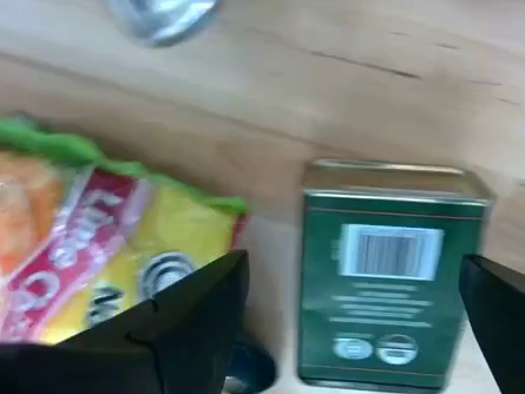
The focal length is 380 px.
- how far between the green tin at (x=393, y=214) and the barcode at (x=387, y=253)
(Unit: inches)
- Best guess: 0.5 inches.
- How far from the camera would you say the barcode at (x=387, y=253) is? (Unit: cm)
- That's 12.3 centimetres.
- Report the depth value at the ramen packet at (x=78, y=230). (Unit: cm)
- 12.7 centimetres from the camera.
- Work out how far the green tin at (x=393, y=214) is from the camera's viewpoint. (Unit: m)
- The camera is 0.117 metres from the green tin at (x=393, y=214).
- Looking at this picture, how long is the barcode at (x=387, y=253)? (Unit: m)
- I make the barcode at (x=387, y=253) about 0.030 metres.
